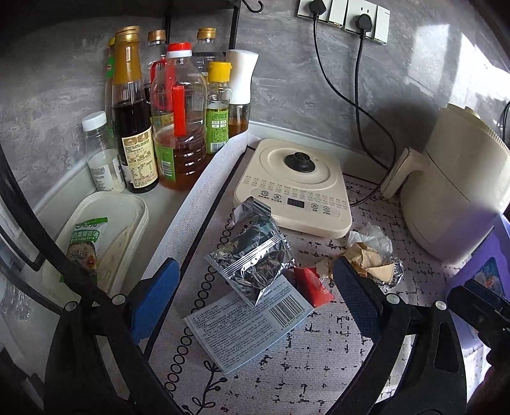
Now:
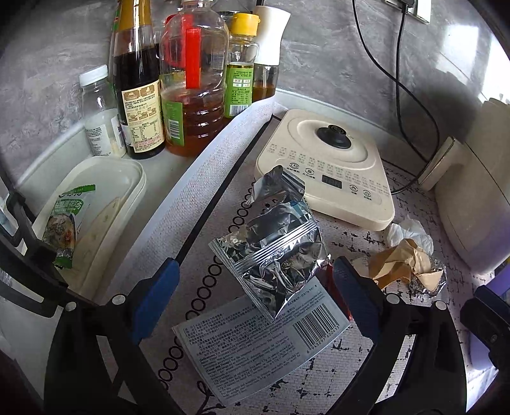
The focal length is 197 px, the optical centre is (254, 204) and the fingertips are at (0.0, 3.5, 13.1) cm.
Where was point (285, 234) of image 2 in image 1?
[257, 247]
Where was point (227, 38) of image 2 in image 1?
[205, 89]
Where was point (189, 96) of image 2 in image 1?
[177, 142]
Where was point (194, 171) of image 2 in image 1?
[187, 204]
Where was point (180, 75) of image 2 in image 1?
[166, 117]
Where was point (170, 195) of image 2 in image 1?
[172, 224]
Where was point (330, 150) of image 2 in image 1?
[295, 176]
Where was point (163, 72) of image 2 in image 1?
[153, 115]
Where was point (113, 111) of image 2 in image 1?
[113, 151]
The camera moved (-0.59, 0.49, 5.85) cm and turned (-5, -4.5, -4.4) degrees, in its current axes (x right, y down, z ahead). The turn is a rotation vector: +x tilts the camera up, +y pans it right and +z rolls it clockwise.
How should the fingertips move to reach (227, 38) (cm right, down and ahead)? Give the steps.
Same point in image 1: (205, 89)
Lens distortion: too large to triangulate
Depth ≈ 15.8 cm
Right of the camera ≈ -3.0 cm
Down from the camera ≈ -18.3 cm
Offset = (right, down, depth) - fingertips = (-3.0, -18.3, 15.8) - (0.0, 3.5, 13.1) = (-3.0, -21.8, 2.7) cm
Between the fingers? no
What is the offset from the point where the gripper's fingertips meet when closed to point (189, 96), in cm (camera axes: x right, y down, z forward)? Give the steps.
Same point in image 1: (177, 142)
Lens distortion: too large to triangulate
Depth ≈ 18.1 cm
Right of the camera ≈ -7.1 cm
Down from the camera ≈ -11.7 cm
Offset = (right, down, depth) - fingertips = (-7.1, -11.7, 18.1) - (0.0, 3.5, 13.1) = (-7.1, -15.2, 5.0) cm
Between the fingers? no
